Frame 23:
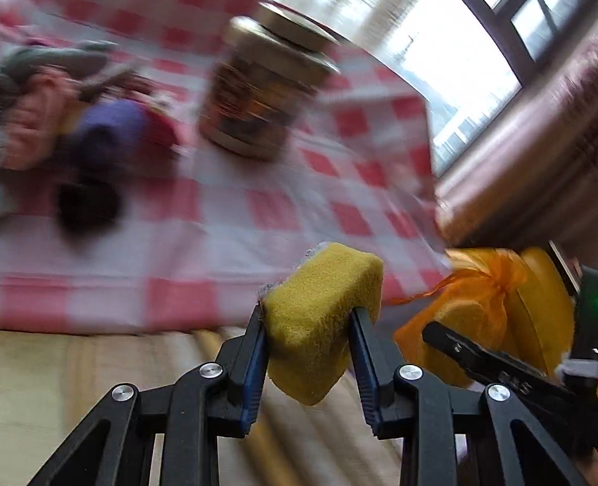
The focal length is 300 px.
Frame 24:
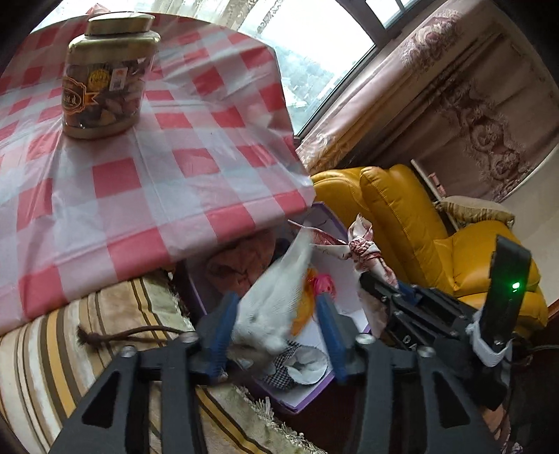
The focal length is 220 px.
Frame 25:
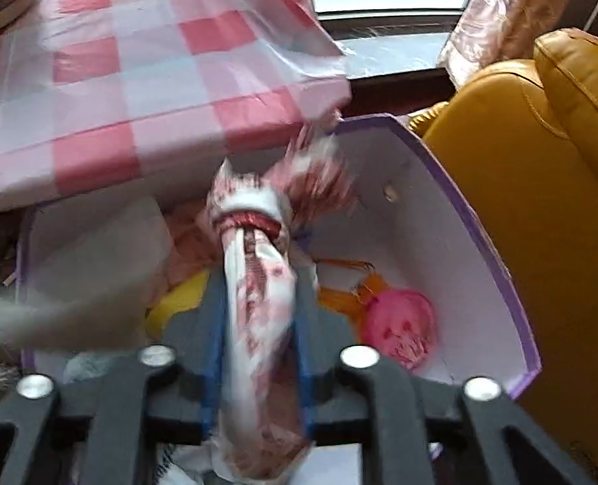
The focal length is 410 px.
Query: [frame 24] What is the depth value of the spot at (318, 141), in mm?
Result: 1122
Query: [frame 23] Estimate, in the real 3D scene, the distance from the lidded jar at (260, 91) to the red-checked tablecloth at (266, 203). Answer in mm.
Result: 120
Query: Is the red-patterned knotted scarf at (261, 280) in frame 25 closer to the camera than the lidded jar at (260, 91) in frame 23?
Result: Yes.
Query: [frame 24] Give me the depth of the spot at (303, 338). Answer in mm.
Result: 374
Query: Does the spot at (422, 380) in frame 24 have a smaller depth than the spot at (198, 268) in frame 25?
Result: Yes.
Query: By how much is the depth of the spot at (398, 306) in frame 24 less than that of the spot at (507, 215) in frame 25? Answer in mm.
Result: 373
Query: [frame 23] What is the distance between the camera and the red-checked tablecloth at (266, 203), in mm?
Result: 315
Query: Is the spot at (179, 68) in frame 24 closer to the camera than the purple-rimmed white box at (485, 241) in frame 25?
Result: No.
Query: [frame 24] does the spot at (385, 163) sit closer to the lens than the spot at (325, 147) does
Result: No.
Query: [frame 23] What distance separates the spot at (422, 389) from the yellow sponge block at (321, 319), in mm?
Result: 44
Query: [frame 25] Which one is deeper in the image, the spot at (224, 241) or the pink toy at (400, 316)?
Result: pink toy at (400, 316)
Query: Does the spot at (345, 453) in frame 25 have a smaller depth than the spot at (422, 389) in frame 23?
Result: No.
